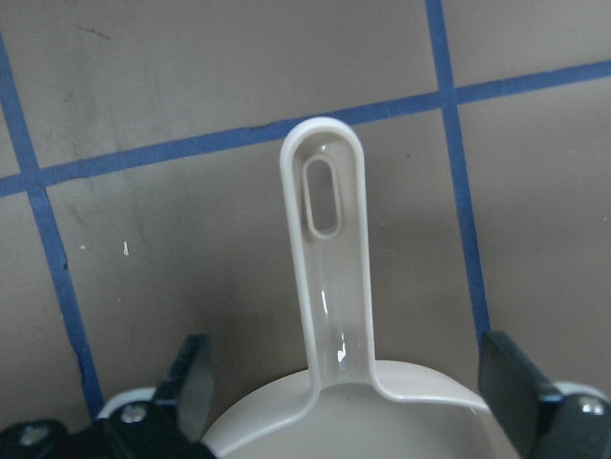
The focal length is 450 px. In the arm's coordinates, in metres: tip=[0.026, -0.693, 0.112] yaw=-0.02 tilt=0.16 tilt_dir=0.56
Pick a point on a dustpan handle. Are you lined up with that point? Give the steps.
Dustpan handle: pixel (326, 249)
Spot straight below the gripper: (328, 305)
Gap right in the image ≈ -0.002 m
Gap up in the image ≈ 0.026 m
Image right, in the arm's axes = (cos(yaw), sin(yaw)) = (cos(-0.02), sin(-0.02)) = (1.000, -0.020)
Image up, in the arm's axes = (-sin(yaw), cos(yaw)) = (0.020, 1.000)
Move = gap right × image right + gap up × image up = -0.002 × (1.000, -0.020) + 0.026 × (0.020, 1.000) = (-0.001, 0.026) m
Goal = tip + move = (0.026, -0.693) + (-0.001, 0.026) = (0.025, -0.667) m
Distance to move = √((-0.001)² + 0.026²) = 0.026 m
Lined up (within 0.02 m)? 0.026 ≥ 0.02, so no
